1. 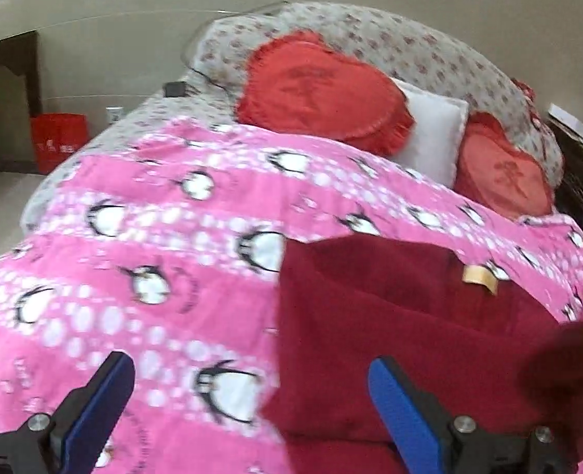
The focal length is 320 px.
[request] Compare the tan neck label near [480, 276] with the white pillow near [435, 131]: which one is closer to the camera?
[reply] The tan neck label
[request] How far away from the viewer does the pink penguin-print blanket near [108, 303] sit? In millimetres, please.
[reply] 219 mm
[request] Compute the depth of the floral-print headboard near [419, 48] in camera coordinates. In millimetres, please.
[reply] 767 mm
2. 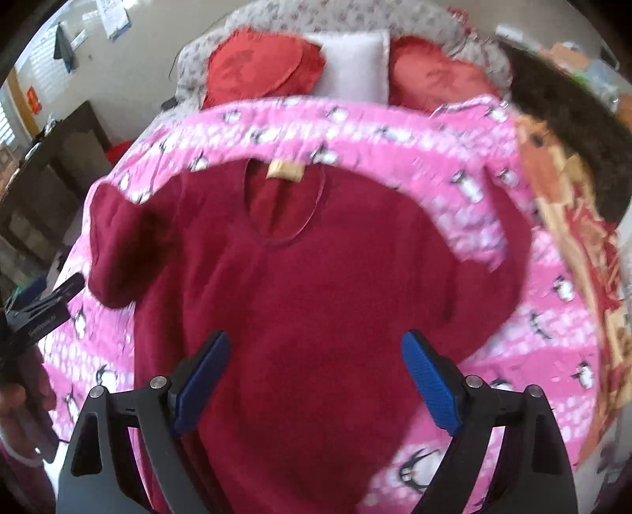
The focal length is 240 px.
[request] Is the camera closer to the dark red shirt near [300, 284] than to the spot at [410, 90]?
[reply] Yes
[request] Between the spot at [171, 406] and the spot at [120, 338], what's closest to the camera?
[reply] The spot at [171, 406]
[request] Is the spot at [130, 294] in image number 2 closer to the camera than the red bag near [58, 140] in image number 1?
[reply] Yes
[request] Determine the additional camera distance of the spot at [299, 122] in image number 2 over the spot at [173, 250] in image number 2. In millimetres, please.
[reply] 74 mm
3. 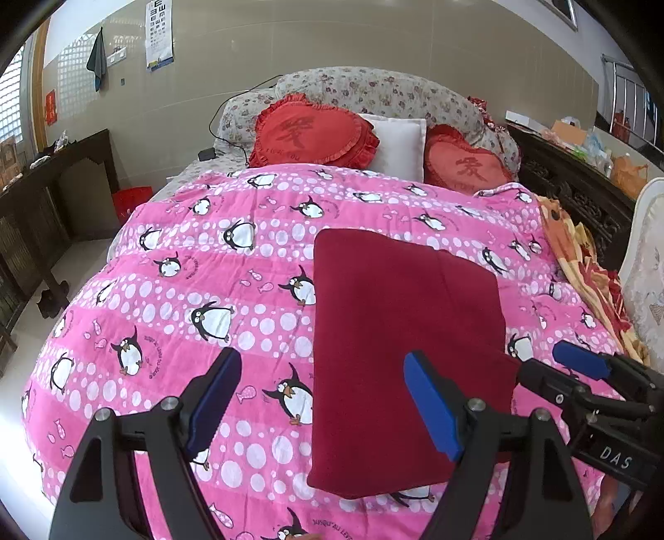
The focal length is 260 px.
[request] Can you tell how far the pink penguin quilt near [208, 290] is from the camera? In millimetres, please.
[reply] 290 mm
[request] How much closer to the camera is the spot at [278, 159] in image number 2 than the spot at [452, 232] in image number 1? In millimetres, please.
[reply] 114 mm
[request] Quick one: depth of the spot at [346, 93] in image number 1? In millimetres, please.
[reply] 660 mm
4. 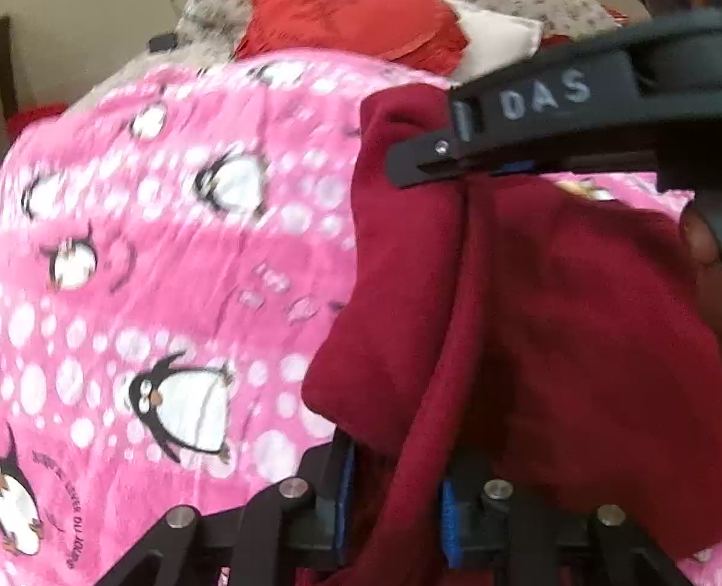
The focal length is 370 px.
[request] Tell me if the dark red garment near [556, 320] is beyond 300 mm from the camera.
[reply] No
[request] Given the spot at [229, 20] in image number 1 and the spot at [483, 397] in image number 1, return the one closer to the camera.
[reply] The spot at [483, 397] in image number 1
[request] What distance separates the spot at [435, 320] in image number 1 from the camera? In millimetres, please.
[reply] 269 mm
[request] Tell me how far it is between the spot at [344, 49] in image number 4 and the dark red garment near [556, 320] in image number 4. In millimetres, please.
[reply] 557 mm
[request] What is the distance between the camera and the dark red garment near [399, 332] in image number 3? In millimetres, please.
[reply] 195 mm
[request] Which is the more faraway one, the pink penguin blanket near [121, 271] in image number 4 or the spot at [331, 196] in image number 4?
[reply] The spot at [331, 196] in image number 4
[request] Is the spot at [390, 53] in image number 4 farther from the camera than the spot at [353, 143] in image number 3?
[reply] No
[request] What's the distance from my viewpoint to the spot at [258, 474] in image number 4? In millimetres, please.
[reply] 139 mm
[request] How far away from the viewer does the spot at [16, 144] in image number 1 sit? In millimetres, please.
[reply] 1207 mm
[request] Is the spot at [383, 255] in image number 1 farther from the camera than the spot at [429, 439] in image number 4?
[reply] Yes
